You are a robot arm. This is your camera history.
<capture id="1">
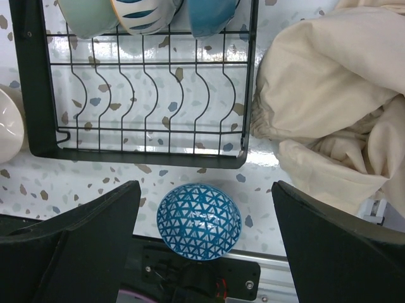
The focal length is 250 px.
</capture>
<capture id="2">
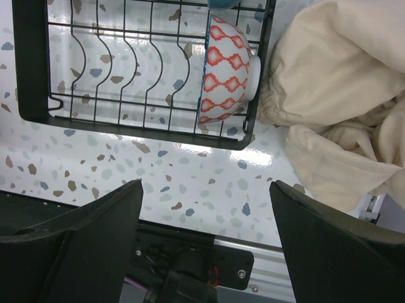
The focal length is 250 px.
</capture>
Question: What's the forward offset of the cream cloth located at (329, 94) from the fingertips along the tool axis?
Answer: 141 mm

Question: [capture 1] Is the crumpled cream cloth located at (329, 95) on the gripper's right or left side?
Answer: right

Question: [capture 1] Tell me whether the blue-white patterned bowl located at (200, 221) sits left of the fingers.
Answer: yes

